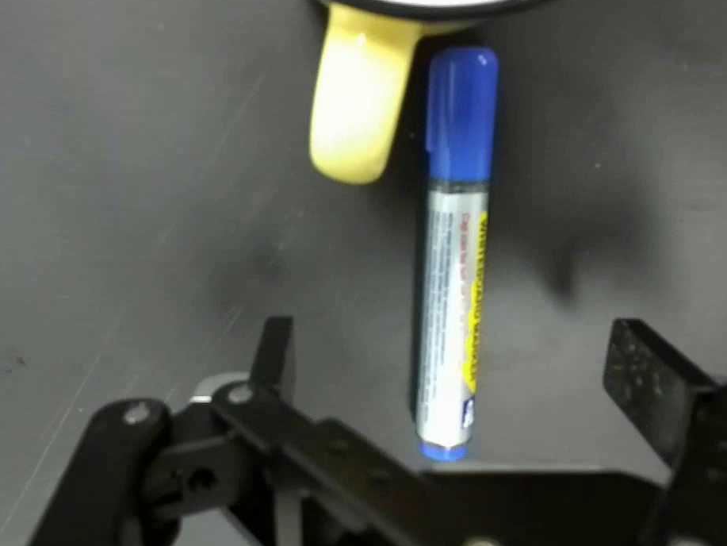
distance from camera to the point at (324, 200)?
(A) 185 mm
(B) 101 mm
(A)
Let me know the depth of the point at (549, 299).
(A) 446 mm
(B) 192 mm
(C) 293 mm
(B)
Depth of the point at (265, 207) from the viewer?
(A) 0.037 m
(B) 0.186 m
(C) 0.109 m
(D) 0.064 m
(B)
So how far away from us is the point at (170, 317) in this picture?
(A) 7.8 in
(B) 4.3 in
(A)
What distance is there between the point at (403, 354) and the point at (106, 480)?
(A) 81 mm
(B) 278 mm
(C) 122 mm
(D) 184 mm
(C)
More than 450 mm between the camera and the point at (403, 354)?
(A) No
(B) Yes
(A)
